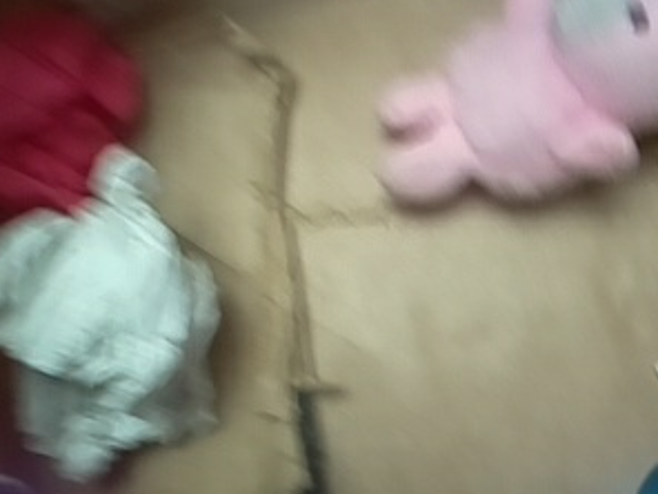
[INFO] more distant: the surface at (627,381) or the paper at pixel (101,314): surface at (627,381)
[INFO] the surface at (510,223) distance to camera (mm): 186
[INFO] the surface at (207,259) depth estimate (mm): 190
